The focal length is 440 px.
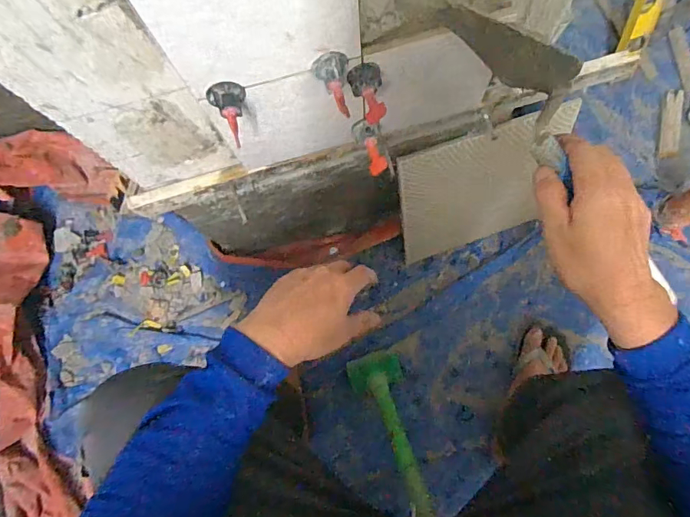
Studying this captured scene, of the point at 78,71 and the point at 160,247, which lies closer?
the point at 78,71

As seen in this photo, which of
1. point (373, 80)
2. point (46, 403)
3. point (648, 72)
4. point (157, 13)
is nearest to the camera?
point (157, 13)

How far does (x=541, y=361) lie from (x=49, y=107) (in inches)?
32.06

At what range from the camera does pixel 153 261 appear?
2.965ft

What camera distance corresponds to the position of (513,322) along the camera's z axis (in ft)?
2.751

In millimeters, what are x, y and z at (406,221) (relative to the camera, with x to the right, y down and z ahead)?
(109, -65, 758)

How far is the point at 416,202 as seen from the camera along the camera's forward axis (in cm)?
72.1

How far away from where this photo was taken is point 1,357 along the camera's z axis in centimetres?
76.4

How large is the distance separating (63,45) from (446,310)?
28.41 inches

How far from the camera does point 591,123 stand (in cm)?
90.5

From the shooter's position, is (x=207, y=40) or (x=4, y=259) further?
(x=4, y=259)

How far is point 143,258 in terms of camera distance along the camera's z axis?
0.908 m

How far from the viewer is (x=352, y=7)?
0.334m

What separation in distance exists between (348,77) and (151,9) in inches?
6.81

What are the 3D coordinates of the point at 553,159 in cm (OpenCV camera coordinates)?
(17.2, -8.1, 34.7)

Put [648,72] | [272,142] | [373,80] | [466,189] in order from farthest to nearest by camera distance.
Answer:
1. [648,72]
2. [466,189]
3. [272,142]
4. [373,80]

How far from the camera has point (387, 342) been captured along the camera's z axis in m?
0.845

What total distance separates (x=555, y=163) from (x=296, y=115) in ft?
0.813

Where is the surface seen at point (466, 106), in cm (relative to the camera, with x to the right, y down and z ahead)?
(15.0, -18.6, 52.6)

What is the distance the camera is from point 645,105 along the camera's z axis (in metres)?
0.930

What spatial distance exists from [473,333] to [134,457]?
2.117 ft

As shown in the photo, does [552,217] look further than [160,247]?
No

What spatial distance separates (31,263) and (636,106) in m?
1.283
